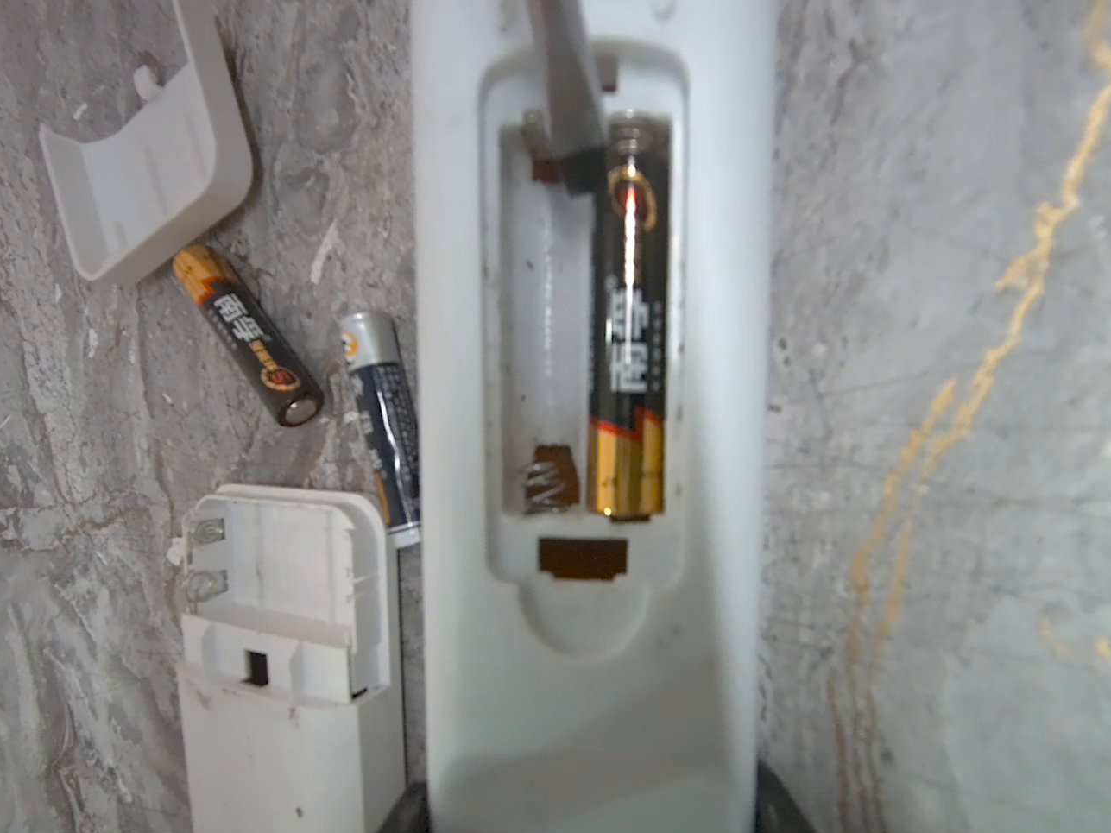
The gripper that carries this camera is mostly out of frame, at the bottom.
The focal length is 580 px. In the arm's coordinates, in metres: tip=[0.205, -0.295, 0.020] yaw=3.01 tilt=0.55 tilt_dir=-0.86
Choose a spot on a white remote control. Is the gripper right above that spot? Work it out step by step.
White remote control: at (592, 707)
Going straight down, the gripper lands at: (581, 816)
Offset right in the picture ≈ 0.007 m
Offset up in the picture ≈ 0.024 m
Picture right, in the arm's axes = (cos(yaw), sin(yaw)) = (cos(3.01), sin(3.01)) = (-0.991, 0.131)
Picture up, in the arm's axes = (-sin(yaw), cos(yaw)) = (-0.131, -0.991)
Move = offset right × picture right + offset up × picture up = 0.007 × (-0.991, 0.131) + 0.024 × (-0.131, -0.991) = (-0.010, -0.023) m
New position = tip + move = (0.205, -0.295) + (-0.010, -0.023) = (0.195, -0.318) m
Distance to move = √((-0.010)² + (-0.023)²) = 0.025 m
Lined up (within 0.02 m)? 0.025 ≥ 0.02, so no
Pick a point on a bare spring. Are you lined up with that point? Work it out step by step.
Bare spring: at (546, 482)
Going straight down, the gripper lands at: (581, 816)
Offset right in the picture ≈ -0.002 m
Offset up in the picture ≈ 0.051 m
Picture right, in the arm's axes = (cos(yaw), sin(yaw)) = (cos(3.01), sin(3.01)) = (-0.991, 0.131)
Picture up, in the arm's axes = (-sin(yaw), cos(yaw)) = (-0.131, -0.991)
Move = offset right × picture right + offset up × picture up = -0.002 × (-0.991, 0.131) + 0.051 × (-0.131, -0.991) = (-0.005, -0.051) m
New position = tip + move = (0.205, -0.295) + (-0.005, -0.051) = (0.200, -0.346) m
Distance to move = √((-0.005)² + (-0.051)²) = 0.051 m
Lined up (within 0.02 m)? 0.051 ≥ 0.02, so no
